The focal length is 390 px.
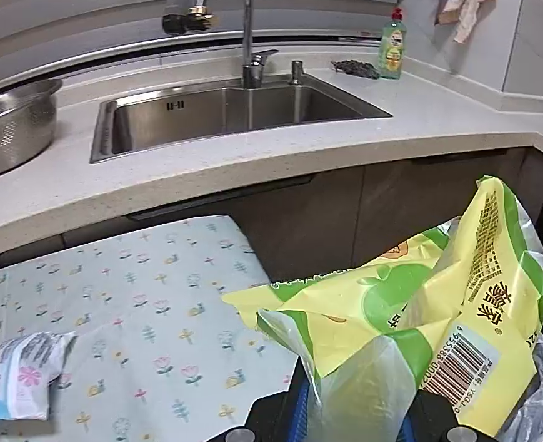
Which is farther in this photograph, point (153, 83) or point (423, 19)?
point (423, 19)

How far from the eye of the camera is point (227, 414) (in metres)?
0.293

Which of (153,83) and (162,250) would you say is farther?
(153,83)

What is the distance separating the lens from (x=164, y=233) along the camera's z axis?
1.713ft

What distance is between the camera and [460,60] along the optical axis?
963 mm

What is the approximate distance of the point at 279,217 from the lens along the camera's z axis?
2.118 ft

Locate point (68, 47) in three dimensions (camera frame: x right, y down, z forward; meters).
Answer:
(-0.571, -0.474, 0.867)

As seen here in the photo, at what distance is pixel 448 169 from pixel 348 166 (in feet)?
0.842

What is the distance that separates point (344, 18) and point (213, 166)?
2.873 feet

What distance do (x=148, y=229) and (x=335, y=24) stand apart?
3.111ft

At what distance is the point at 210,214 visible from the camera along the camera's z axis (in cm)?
57.9

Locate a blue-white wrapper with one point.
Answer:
(20,375)

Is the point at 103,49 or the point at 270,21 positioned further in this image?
the point at 270,21

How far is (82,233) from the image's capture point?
515 millimetres

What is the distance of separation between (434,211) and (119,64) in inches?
35.42

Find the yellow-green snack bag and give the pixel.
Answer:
(411, 334)

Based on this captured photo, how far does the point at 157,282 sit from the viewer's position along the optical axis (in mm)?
439

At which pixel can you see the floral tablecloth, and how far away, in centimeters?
[130,297], 41.8 centimeters

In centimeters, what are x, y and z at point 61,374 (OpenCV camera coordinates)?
(-22.1, 14.3, 32.7)

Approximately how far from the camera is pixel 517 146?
769mm
